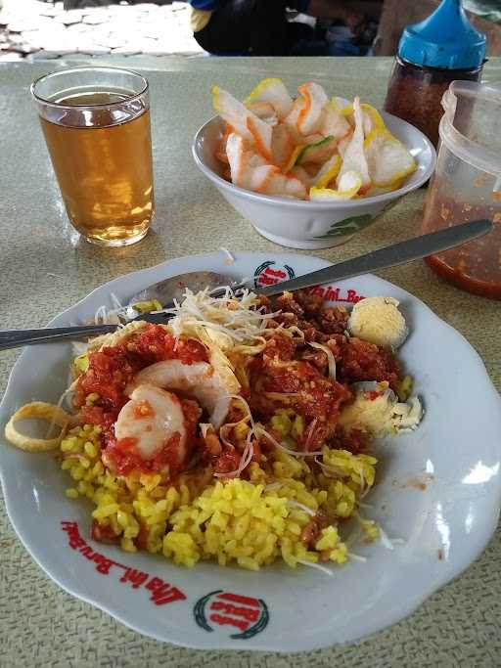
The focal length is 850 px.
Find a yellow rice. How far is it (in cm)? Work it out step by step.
Pixel: (225, 505)
Edge pixels: (67, 493), (375, 525)
Apparent span = √((375 - 67)² + (525 - 493)²) = 310 px
Actual span ≈ 13.1 cm
Distance from the camera = focal length × actual span / apparent span = 850 × 13.1 / 310 = 35.9 cm
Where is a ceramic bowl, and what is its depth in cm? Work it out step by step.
Pixel: (311, 213)
Edge pixels: (223, 196), (427, 180)
Apparent span = √((427 - 223)² + (196 - 180)²) = 205 px
Actual span ≈ 11.6 cm
Distance from the camera = focal length × actual span / apparent span = 850 × 11.6 / 205 = 48.1 cm
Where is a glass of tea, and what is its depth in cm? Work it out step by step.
Pixel: (100, 150)
Edge pixels: (82, 67), (121, 244)
Apparent span = √((121 - 82)² + (244 - 67)²) = 181 px
Actual span ≈ 10.3 cm
Distance from the camera = focal length × actual span / apparent span = 850 × 10.3 / 181 = 48.4 cm
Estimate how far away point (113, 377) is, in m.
0.389
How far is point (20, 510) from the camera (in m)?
0.343
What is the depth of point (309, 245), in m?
0.512
